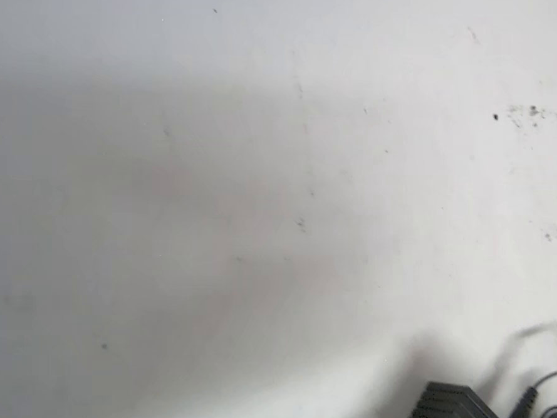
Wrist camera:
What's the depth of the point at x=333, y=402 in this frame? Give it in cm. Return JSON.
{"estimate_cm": 15.7}
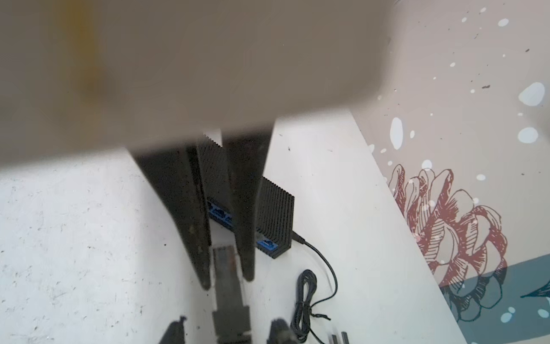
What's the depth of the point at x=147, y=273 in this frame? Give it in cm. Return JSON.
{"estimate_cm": 20.8}
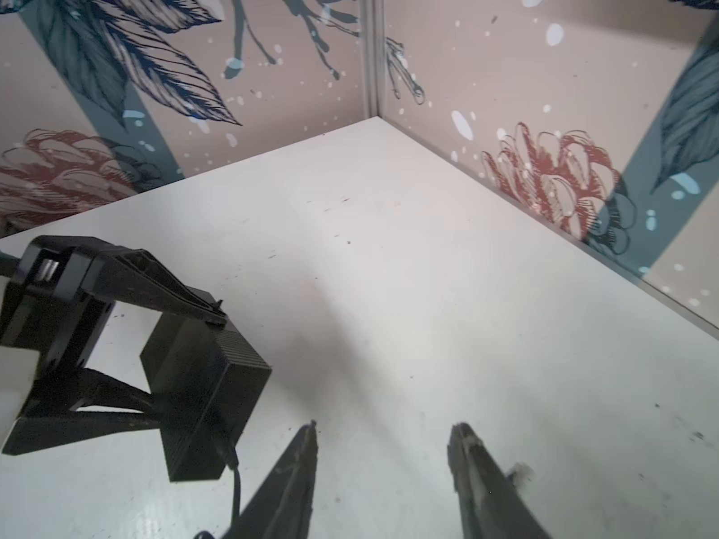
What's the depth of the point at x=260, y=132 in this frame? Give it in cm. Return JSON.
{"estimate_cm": 67.6}
